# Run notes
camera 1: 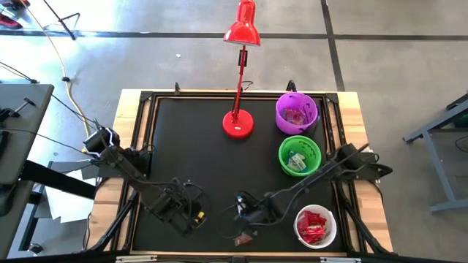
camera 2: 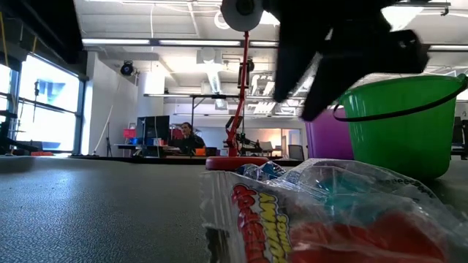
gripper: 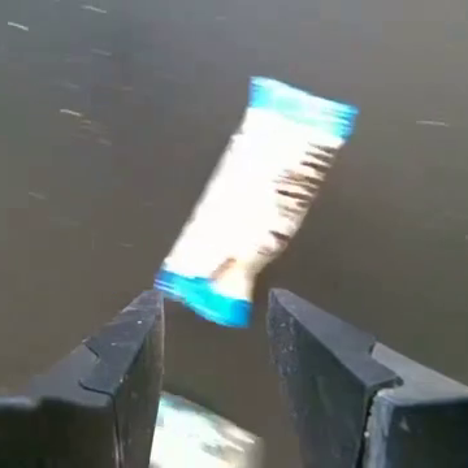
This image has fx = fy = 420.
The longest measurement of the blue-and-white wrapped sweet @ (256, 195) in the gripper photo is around 9.6 centimetres.
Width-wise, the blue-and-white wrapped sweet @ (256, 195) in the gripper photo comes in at 4.1 centimetres.
